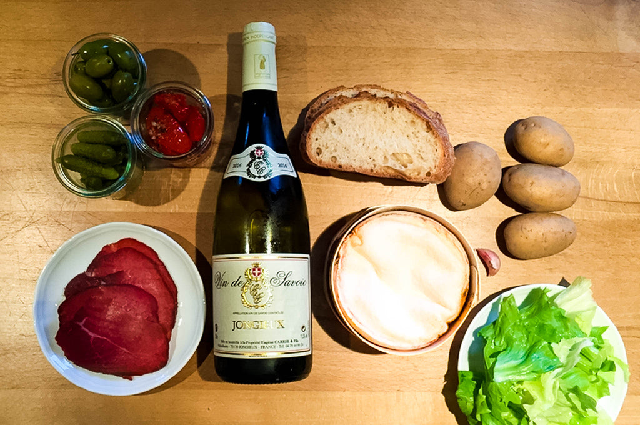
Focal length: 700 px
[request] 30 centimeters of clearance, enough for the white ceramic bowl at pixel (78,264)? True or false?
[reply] true
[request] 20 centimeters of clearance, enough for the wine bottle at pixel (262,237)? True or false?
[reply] true
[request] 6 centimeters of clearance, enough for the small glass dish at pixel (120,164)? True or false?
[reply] false
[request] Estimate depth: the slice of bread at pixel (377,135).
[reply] 60.1 centimeters
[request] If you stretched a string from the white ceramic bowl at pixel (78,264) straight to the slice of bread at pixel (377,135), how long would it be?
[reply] 27.9 centimeters
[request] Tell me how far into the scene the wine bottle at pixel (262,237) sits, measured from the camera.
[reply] 57.4 centimeters
